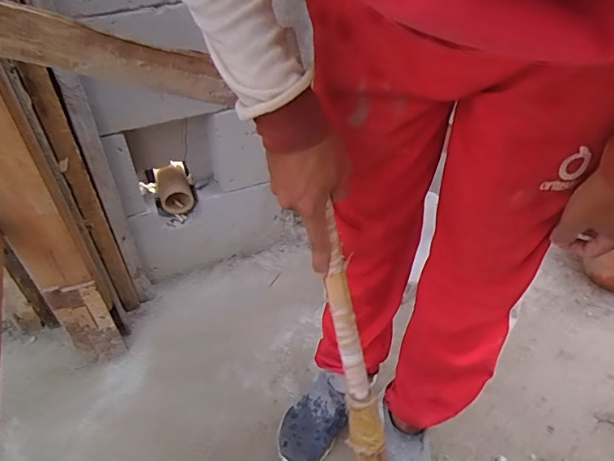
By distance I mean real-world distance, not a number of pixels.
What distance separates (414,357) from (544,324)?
1.653 feet

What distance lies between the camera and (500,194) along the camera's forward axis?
1.745 feet

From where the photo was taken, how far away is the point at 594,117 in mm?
469

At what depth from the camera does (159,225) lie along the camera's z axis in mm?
1032

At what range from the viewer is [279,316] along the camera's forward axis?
106.3 centimetres

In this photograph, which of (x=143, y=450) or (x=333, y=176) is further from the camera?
(x=143, y=450)

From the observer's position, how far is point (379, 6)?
0.177 m

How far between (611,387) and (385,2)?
1.088 meters

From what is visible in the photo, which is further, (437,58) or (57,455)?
(57,455)

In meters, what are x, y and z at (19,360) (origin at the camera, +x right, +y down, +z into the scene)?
(-0.645, 0.292, 0.949)

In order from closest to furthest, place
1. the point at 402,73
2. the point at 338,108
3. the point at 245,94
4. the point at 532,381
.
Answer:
the point at 245,94, the point at 402,73, the point at 338,108, the point at 532,381

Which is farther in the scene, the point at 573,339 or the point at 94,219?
the point at 573,339

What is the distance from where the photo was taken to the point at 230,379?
949 mm

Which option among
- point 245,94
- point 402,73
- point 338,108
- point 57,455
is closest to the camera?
point 245,94

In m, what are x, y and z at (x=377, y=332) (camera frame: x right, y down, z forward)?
(0.122, 0.182, 0.798)

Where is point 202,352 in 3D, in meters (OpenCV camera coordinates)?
(-0.237, 0.278, 0.993)

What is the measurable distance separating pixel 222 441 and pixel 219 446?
13 millimetres

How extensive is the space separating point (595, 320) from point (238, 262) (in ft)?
2.821

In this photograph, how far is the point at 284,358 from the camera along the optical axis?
3.236ft

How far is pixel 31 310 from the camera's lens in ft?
3.172

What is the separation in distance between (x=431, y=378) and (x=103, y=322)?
632 millimetres

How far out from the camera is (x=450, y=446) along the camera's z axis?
2.841 ft

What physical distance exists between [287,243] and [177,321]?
0.350 meters
